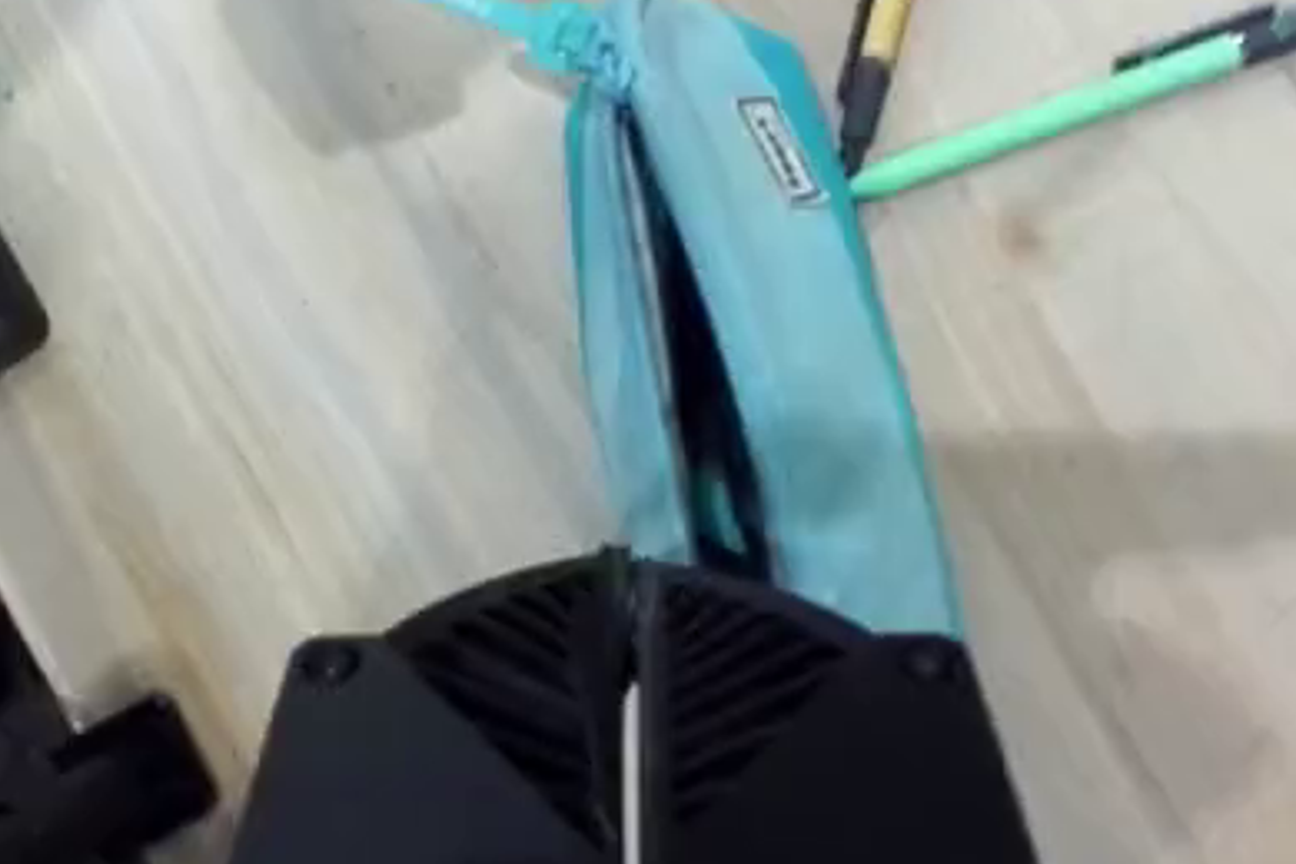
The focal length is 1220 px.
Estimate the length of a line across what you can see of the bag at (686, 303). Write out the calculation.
Real size ≈ 8.6 cm
Endpoints: (579, 344), (862, 237)
Size in pixels = √((862 - 579)² + (344 - 237)²) = 303 px
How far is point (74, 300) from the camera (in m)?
0.43
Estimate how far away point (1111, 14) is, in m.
0.35
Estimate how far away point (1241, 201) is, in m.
0.35
